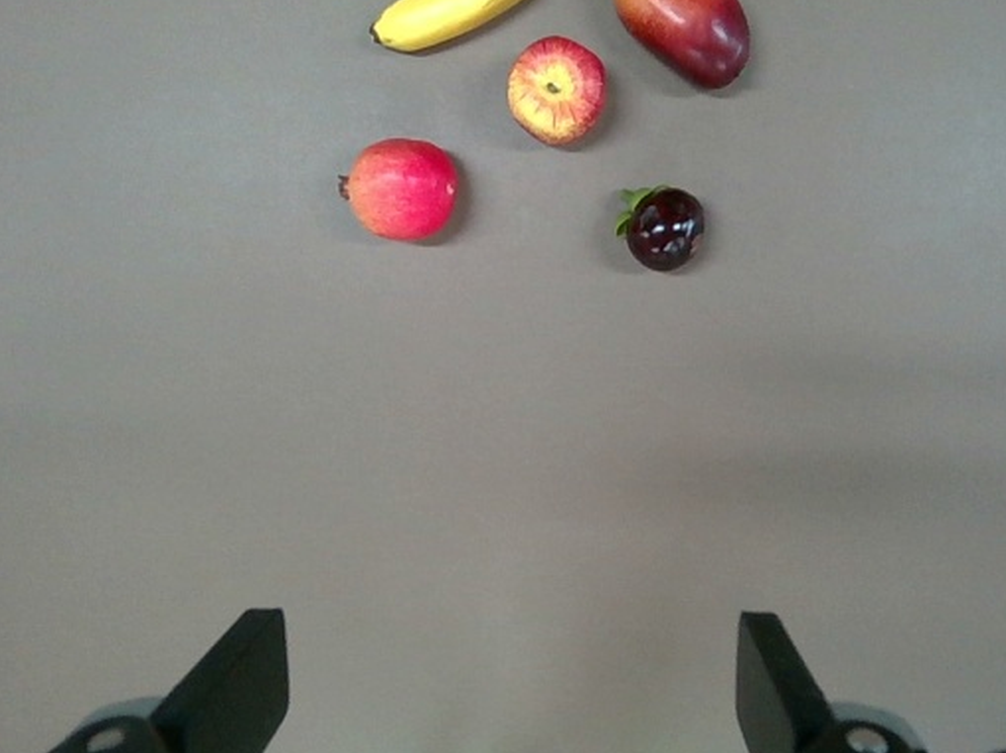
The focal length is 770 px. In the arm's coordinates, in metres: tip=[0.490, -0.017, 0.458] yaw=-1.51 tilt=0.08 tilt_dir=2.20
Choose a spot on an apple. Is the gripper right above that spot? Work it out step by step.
Apple: at (560, 89)
Where the gripper would land: (585, 364)
Gap right in the image ~ -0.012 m
Gap up in the image ~ 0.202 m
Image right, in the arm's axes = (cos(yaw), sin(yaw)) = (cos(-1.51), sin(-1.51)) = (0.061, -0.998)
Image up, in the arm's axes = (-sin(yaw), cos(yaw)) = (0.998, 0.061)
Move = gap right * image right + gap up * image up = -0.012 * (0.061, -0.998) + 0.202 * (0.998, 0.061) = (0.201, 0.024) m
Target = tip + move = (0.490, -0.017) + (0.201, 0.024) = (0.691, 0.007) m
Length of the move = sqrt(0.201**2 + 0.024**2) = 0.202 m
Lined up (within 0.02 m)? 0.202 >= 0.02, so no
